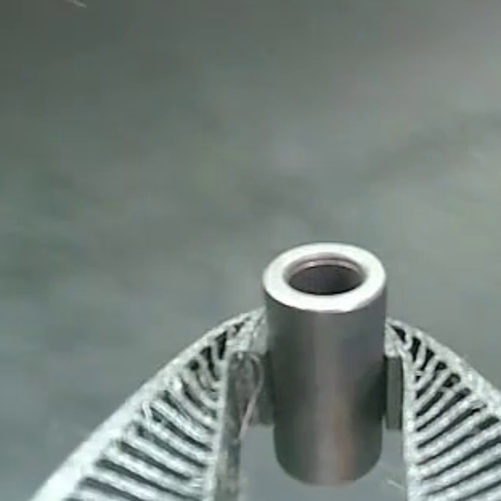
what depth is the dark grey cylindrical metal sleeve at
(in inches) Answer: about 4.7 inches
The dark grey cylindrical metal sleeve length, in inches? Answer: about 1.6 inches
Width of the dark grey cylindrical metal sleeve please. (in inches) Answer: about 0.7 inches
